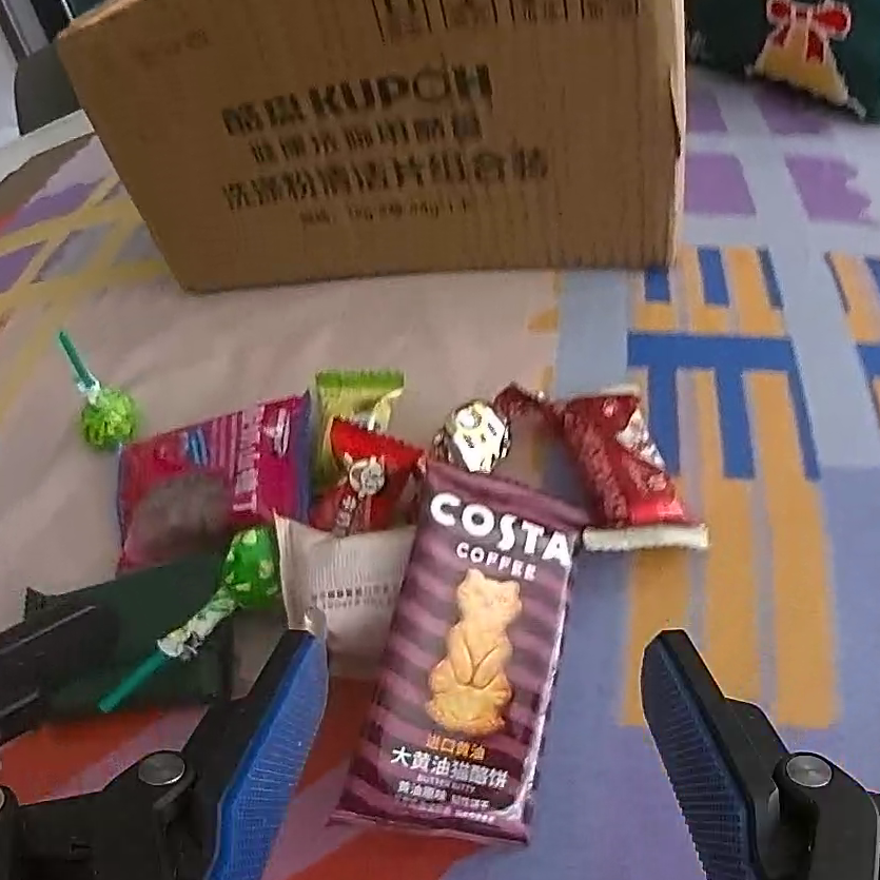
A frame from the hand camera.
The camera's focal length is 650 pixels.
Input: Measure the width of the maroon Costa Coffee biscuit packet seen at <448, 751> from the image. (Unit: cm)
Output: 3.9 cm
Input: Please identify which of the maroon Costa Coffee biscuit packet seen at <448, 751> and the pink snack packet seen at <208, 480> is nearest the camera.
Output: the maroon Costa Coffee biscuit packet
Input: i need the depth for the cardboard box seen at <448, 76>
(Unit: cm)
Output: 17.8 cm
